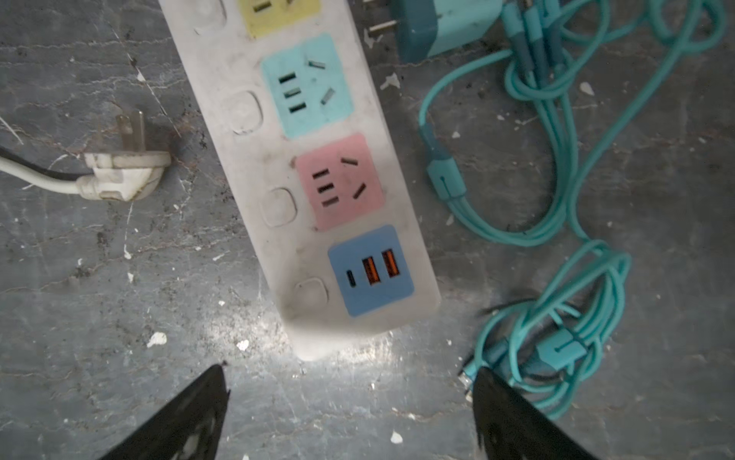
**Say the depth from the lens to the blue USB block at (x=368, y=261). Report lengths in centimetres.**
The distance from the camera to the blue USB block at (x=368, y=261) is 12.4 cm.

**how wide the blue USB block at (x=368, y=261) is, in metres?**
The physical width of the blue USB block at (x=368, y=261) comes out to 0.034 m.

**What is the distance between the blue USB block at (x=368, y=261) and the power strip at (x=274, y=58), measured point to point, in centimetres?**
The power strip at (x=274, y=58) lies at a distance from the blue USB block at (x=368, y=261) of about 9.6 cm.

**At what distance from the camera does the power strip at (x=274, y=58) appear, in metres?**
The z-distance from the camera to the power strip at (x=274, y=58) is 0.115 m.

